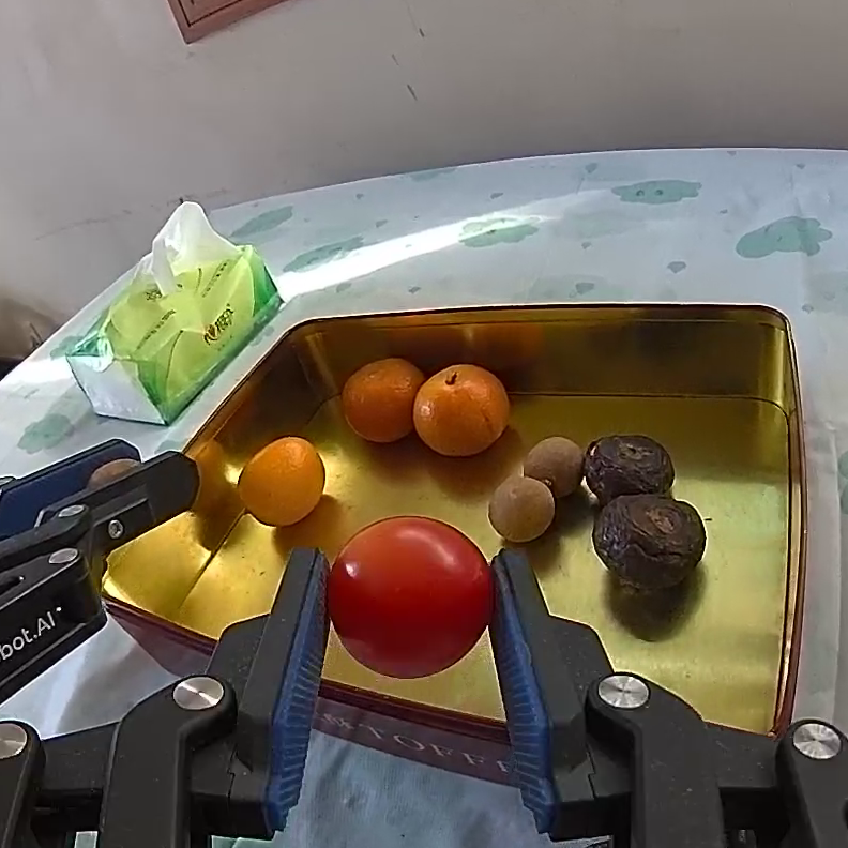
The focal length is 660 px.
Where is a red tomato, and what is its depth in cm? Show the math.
Pixel: (407, 587)
Endpoints: (410, 516), (410, 677)
Size in pixels = 677 - 516 = 161 px
Actual size ≈ 2.9 cm
Depth = focal length · actual size / size in pixels = 660 · 2.9 / 161 = 11.9 cm
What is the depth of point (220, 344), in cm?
41.8
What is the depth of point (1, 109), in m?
1.176
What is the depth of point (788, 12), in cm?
44.2
